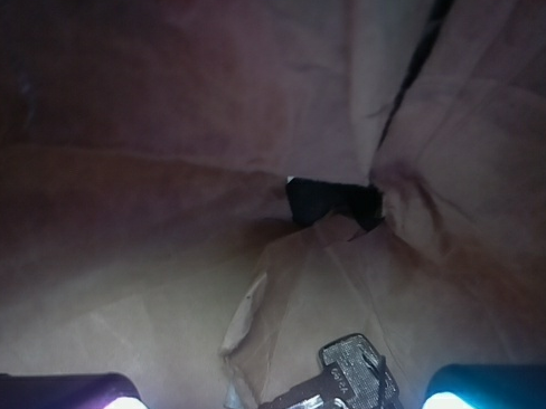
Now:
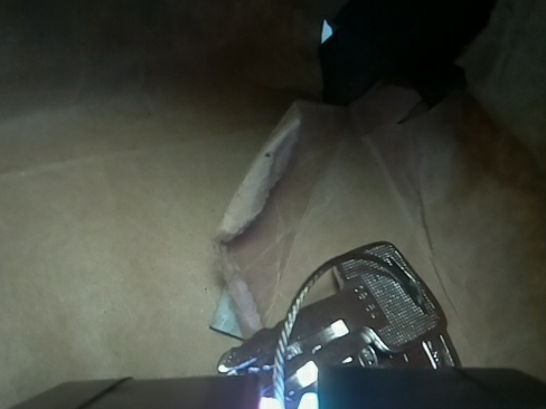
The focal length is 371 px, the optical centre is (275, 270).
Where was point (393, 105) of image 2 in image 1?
[342, 228]
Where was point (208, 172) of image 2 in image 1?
[214, 292]
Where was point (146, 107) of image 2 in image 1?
[166, 252]
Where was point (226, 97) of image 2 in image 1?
[222, 234]
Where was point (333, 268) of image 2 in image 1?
[308, 353]
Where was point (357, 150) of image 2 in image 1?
[321, 259]
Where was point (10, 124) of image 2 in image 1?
[78, 281]
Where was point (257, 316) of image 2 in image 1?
[253, 399]
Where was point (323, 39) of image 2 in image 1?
[289, 180]
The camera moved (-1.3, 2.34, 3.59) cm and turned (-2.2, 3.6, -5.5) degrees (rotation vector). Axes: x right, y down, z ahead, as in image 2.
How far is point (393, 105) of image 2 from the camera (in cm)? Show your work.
Same point in image 1: (342, 228)
Lens distortion: small
Without the rotation = (342, 228) rotated by (2.2, -3.6, 5.5) degrees = (323, 219)
Parallax in y = 219 - 105 = 114 px
Pixels from centre = 219 - 270 = -51 px
Depth = (focal length * move down - pixels from centre * move ahead) / parallax = (371 * 2.34 - (-51) * 3.59) / 114 = (868.14 - (-183.09)) / 114 = 1051.23 / 114 = 9.2 cm
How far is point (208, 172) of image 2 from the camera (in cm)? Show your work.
Same point in image 1: (214, 292)
Lens distortion: small
Without the rotation = (214, 292) rotated by (2.2, -3.6, 5.5) degrees = (189, 271)
Parallax in y = 271 - 172 = 99 px
Pixels from centre = 271 - 270 = 1 px
Depth = (focal length * move down - pixels from centre * move ahead) / parallax = (371 * 2.34 - 1 * 3.59) / 99 = (868.14 - 3.59) / 99 = 864.55 / 99 = 8.7 cm
